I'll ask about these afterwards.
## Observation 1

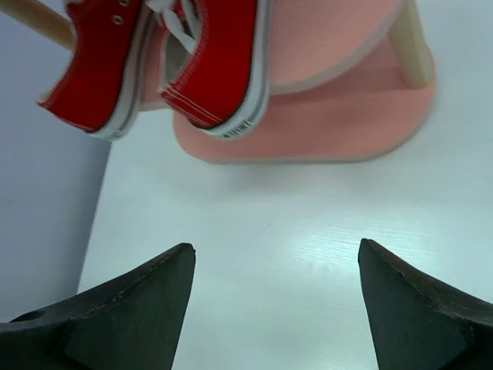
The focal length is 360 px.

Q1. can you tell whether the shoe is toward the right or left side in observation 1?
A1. left

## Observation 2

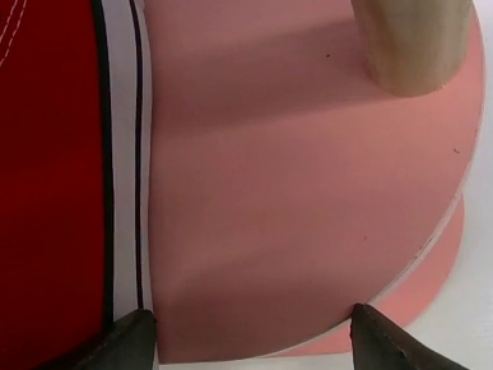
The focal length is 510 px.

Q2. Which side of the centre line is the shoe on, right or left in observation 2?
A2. left

